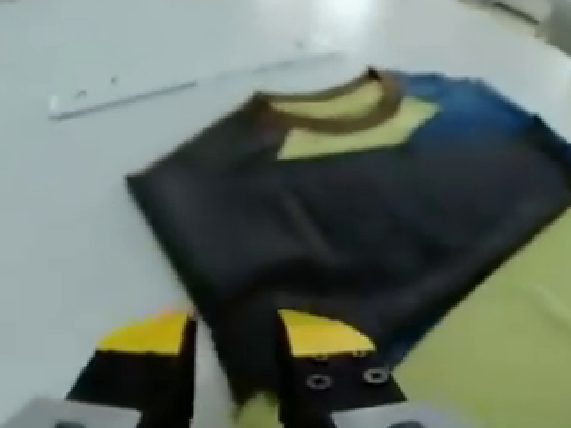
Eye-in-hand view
Q1. what is distance of the thin white strip @ (182, 84) to the camera
Measure in centimeters. Round it.
A1. 30

Q2. How far does the camera sit from the spot at pixel (314, 91), in centimeters? Round it.
A2. 29

Q3. What's nearer the camera in this picture, the spot at pixel (405, 145) or the spot at pixel (496, 366)?
A3. spot at pixel (496, 366)

Q4. How far off is the spot at pixel (552, 120) from whoever took this picture, in centimeters? Round it.
A4. 31

Q5. Guess how far the spot at pixel (454, 323) is from the lens. Measure in centimeters. Round it.
A5. 16

